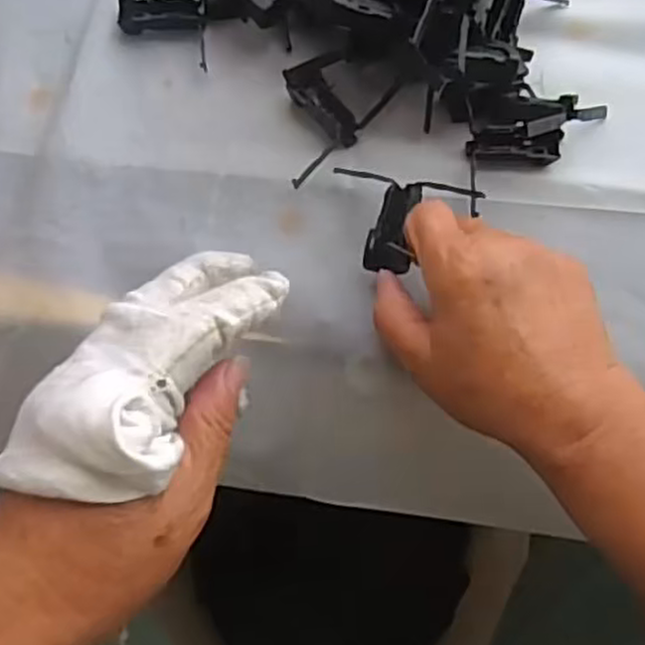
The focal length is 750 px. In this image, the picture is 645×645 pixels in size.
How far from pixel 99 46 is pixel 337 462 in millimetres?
268

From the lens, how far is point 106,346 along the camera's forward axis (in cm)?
26.5

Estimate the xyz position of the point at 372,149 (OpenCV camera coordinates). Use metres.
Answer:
(0.028, -0.097, 0.402)

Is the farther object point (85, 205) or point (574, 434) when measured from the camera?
point (85, 205)

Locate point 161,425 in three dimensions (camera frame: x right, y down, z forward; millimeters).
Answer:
(-52, 32, 256)

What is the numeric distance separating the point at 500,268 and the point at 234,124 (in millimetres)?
189

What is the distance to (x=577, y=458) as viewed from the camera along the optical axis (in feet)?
0.943

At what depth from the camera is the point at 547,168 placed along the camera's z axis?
1.277 feet

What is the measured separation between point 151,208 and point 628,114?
0.265 meters

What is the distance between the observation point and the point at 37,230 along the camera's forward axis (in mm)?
384

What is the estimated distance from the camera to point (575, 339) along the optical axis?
0.298 m

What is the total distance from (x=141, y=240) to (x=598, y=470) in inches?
9.54

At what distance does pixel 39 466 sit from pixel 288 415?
146mm

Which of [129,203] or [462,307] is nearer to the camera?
[462,307]

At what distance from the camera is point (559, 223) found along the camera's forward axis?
38.0 centimetres

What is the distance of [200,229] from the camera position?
390mm

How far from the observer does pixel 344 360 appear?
0.365 meters

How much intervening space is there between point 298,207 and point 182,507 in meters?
0.181

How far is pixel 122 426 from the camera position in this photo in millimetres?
233

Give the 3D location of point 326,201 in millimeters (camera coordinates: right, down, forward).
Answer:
(3, -66, 393)
